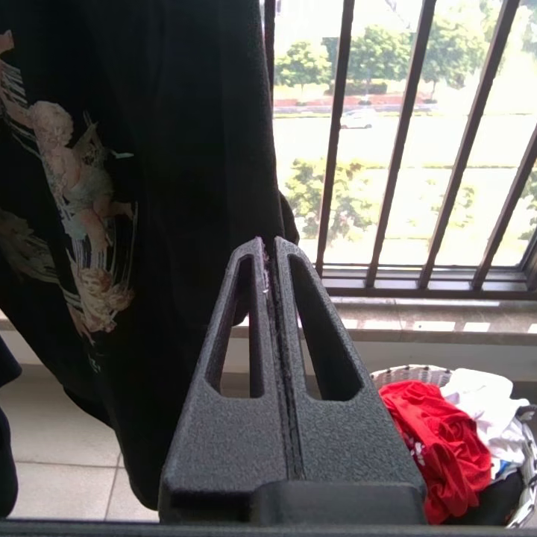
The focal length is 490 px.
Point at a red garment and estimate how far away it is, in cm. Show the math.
Pixel: (434, 426)
Edges: (418, 381), (467, 510)
Size in pixels = sqrt((467 - 418)^2 + (510 - 381)^2) = 138 px
Actual size ≈ 23.6 cm
Depth = focal length * actual size / size in pixels = 490 * 23.6 / 138 = 83.8 cm
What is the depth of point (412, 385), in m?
0.92
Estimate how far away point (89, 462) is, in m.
1.21
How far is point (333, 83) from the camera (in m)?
0.87
